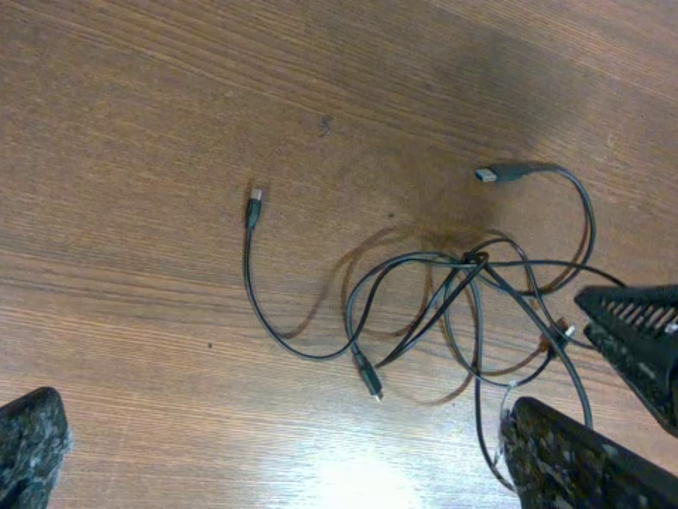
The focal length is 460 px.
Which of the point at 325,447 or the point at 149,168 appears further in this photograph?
the point at 325,447

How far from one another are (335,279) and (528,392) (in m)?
0.214

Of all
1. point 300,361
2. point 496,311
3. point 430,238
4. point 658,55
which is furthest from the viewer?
point 658,55

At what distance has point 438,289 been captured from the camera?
0.382 meters

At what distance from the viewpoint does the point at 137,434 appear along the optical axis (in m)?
0.308

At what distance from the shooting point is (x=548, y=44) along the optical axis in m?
0.399

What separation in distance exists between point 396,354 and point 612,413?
0.798 ft

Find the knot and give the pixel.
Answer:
(464, 266)

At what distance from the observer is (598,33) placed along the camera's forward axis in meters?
0.416

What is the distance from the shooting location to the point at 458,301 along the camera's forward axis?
1.279ft

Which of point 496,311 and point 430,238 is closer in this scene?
point 430,238

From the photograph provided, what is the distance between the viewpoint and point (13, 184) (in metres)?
0.269

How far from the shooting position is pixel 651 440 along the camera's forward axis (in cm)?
48.3

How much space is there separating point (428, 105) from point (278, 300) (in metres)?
0.190

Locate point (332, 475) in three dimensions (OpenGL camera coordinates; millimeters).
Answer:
(-5, -176, -364)

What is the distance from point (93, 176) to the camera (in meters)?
0.285

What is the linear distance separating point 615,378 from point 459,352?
0.579ft

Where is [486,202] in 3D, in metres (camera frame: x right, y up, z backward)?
(0.121, 0.043, -0.391)
